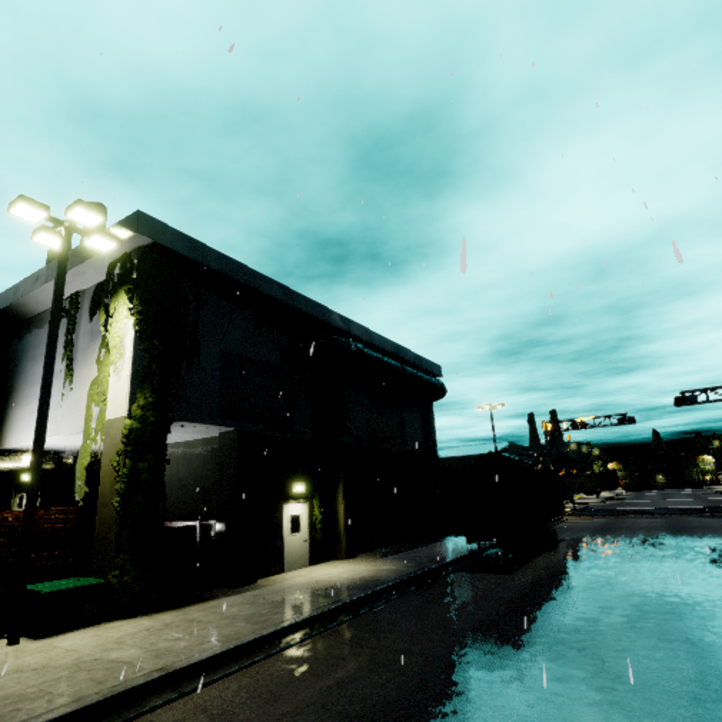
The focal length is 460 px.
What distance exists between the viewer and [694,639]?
8319 millimetres

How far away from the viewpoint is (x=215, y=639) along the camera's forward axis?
29.1ft

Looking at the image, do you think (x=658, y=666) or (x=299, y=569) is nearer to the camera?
(x=658, y=666)

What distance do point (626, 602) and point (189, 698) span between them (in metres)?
10.0

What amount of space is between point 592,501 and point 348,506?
187 ft

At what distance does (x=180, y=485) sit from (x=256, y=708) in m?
11.8

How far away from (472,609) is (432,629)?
1916mm

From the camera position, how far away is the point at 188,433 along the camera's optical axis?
15800 mm

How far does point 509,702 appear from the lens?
20.5 ft

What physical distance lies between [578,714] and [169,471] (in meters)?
15.5

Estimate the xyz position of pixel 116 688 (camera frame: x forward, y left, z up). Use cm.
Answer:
(665, 364, -487)

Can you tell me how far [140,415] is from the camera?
12289 millimetres

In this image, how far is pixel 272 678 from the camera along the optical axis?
7.50m

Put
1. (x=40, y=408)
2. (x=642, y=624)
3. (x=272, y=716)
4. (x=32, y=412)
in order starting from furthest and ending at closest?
(x=32, y=412)
(x=40, y=408)
(x=642, y=624)
(x=272, y=716)

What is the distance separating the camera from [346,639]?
30.6 ft

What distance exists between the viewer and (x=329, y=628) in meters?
10.1

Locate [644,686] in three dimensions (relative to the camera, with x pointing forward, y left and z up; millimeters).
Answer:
(6523, -4046, -4684)

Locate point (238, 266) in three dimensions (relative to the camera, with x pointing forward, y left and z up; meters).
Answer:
(15.88, 4.29, 3.24)

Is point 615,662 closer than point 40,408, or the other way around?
point 615,662

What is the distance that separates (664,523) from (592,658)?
27565mm

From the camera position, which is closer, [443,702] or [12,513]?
[443,702]

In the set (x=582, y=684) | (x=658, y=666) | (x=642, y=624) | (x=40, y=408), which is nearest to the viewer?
(x=582, y=684)

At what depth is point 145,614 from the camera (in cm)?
1130
